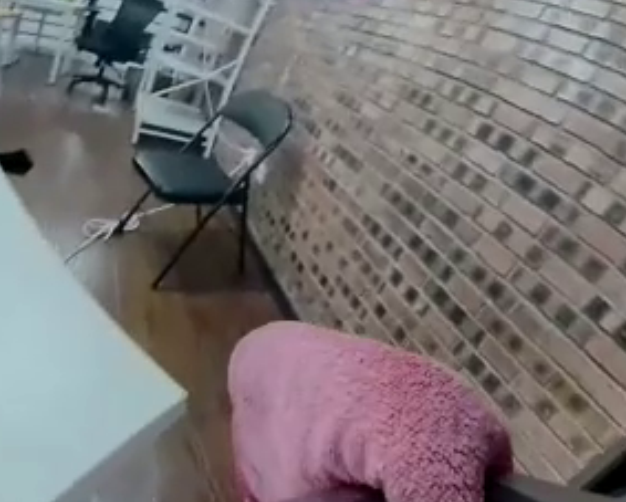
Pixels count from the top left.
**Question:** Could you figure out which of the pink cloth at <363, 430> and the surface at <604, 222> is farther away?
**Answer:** The surface at <604, 222>.

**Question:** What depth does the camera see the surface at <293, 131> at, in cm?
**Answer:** 170.7cm.

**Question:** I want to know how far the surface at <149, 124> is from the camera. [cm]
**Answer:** 254.0cm.

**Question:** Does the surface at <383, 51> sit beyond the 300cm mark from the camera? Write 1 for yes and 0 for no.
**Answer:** 0

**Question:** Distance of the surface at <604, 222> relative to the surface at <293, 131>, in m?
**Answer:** 1.464m.

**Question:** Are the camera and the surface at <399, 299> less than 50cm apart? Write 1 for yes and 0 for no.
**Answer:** 0

